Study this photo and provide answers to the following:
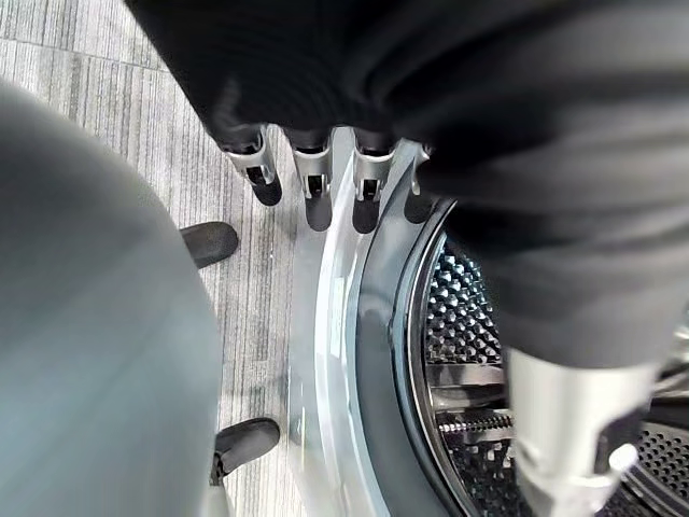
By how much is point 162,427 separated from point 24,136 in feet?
0.449

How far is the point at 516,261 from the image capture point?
7.3 centimetres

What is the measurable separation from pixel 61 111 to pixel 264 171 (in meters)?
0.585

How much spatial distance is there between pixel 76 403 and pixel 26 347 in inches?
0.96

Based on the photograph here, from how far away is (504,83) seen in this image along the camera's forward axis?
5.5 centimetres

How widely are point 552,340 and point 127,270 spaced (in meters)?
0.165

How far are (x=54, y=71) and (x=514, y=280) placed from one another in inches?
28.43

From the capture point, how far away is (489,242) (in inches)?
3.02

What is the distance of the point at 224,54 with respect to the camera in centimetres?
7.5

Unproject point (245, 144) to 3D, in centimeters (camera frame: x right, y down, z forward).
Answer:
(-3.2, -4.0, 10.1)

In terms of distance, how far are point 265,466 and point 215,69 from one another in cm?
68.7

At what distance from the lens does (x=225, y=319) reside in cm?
59.4

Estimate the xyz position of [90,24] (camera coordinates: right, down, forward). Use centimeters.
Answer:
(-40.6, -39.4, 51.6)

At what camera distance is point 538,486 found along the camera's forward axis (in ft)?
0.364

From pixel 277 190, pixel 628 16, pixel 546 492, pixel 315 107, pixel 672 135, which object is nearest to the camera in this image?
pixel 628 16

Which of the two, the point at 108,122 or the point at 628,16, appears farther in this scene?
the point at 108,122

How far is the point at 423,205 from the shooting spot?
0.594ft

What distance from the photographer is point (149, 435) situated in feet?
0.460

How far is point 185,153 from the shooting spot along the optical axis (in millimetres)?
564

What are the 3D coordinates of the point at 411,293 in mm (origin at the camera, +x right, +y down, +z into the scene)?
(55, 15, 308)

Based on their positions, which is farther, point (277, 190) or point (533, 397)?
point (277, 190)

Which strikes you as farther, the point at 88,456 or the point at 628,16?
the point at 88,456

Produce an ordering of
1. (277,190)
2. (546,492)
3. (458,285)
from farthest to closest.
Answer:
(458,285), (277,190), (546,492)
